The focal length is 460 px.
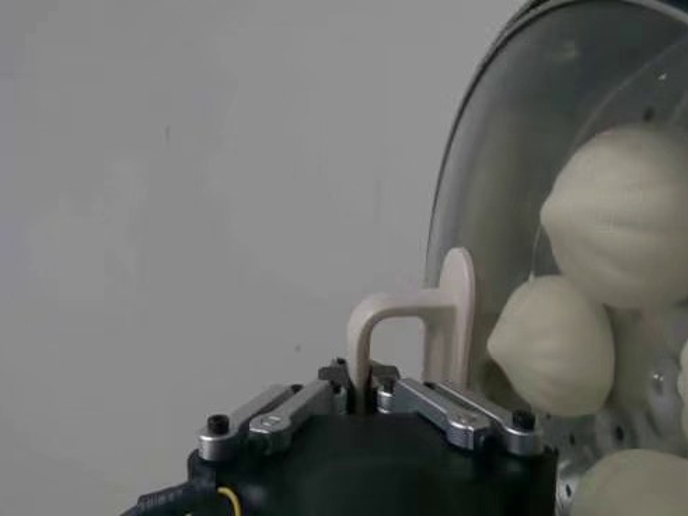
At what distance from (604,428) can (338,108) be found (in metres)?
0.358

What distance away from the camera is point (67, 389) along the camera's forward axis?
483 millimetres

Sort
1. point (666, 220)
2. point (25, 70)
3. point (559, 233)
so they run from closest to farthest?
point (666, 220) → point (559, 233) → point (25, 70)

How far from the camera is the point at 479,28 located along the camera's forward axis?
0.466 m

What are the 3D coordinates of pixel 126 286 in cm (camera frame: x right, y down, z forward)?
(-22.9, 3.0, 47.6)

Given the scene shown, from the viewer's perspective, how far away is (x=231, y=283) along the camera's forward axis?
0.480 metres

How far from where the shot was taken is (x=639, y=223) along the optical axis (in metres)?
0.172

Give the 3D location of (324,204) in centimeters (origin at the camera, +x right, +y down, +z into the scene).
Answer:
(-2.1, -5.5, 47.7)

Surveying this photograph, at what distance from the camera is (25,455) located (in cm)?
48.8

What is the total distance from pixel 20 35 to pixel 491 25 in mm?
472

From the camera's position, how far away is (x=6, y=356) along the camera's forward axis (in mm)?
478

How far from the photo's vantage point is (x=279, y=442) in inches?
6.01

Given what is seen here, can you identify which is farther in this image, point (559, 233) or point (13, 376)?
point (13, 376)

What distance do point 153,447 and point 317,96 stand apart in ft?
1.357

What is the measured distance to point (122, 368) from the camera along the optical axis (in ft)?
1.587

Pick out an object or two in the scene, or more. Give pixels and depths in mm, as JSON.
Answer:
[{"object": "steamed baozi", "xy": [636, 212], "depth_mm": 172}]

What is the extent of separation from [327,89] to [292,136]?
0.194 ft

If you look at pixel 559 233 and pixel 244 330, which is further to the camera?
pixel 244 330
